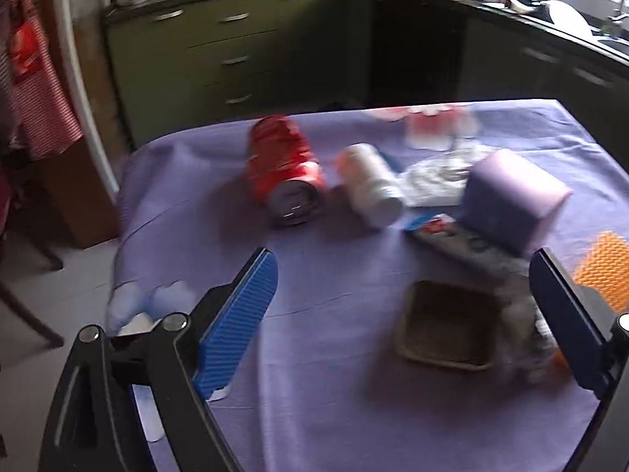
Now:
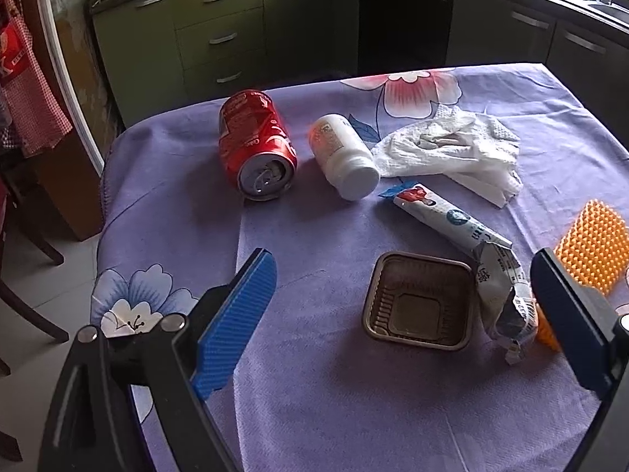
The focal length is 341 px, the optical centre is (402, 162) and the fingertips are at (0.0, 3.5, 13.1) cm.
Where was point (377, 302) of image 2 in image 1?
[406, 325]
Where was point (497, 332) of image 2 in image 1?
[519, 355]
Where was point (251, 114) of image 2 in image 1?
[280, 140]
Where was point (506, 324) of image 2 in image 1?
[528, 347]
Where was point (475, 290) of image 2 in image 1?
[499, 316]
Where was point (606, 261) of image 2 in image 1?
[618, 288]
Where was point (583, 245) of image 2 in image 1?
[597, 273]
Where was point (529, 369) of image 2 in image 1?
[549, 389]
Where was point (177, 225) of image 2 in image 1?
[201, 243]
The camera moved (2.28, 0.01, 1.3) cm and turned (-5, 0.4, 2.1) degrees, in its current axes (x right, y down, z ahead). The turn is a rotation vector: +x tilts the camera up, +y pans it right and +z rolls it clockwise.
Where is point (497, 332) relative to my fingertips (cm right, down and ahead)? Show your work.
In image 1: (519, 355)
Lens distortion: too large to triangulate
Estimated depth ~ 17.9 cm
Right of the camera ~ 5.7 cm
Down from the camera ~ 10.1 cm
From the fingertips = (right, down, depth) - fingertips = (5.7, 10.1, 17.9) - (0.0, 3.5, 13.1) = (5.7, 6.6, 4.8) cm
Between the fingers? no
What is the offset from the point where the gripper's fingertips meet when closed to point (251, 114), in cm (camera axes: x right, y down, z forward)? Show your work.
In image 1: (280, 140)
Lens distortion: too large to triangulate
Estimated depth ~ 30.2 cm
Right of the camera ~ -14.5 cm
Down from the camera ~ -4.6 cm
From the fingertips = (right, down, depth) - fingertips = (-14.5, -4.6, 30.2) - (0.0, 3.5, 13.1) = (-14.5, -8.1, 17.1) cm
Between the fingers? no
